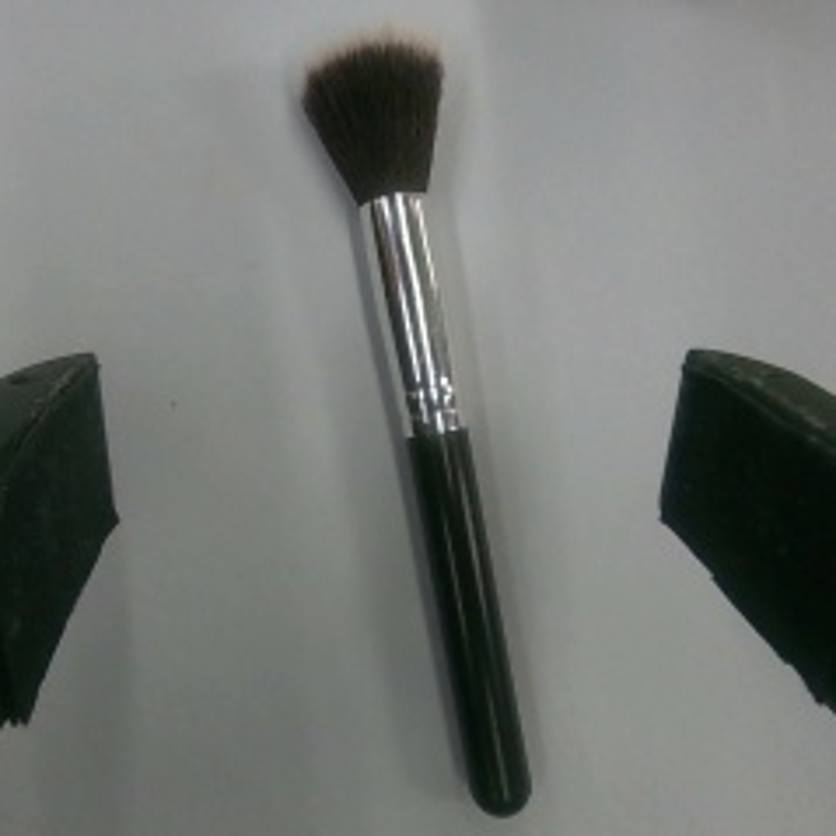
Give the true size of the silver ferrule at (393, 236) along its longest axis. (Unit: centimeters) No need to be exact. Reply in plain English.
The true length of the silver ferrule at (393, 236), not its pixel size, is 5 centimeters.
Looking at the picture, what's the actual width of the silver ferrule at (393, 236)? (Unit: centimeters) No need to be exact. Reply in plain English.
The silver ferrule at (393, 236) is roughly 1 centimeter across.
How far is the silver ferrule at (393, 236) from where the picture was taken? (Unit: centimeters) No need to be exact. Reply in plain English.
As far as I can tell, the silver ferrule at (393, 236) is 15 centimeters from the camera.
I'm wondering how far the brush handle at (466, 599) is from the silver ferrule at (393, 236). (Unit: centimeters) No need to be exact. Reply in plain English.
The estimated distance from the brush handle at (466, 599) to the silver ferrule at (393, 236) is 7 centimeters.
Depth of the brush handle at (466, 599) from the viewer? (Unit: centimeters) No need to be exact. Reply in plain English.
The distance between the lens and the brush handle at (466, 599) is 14 centimeters.
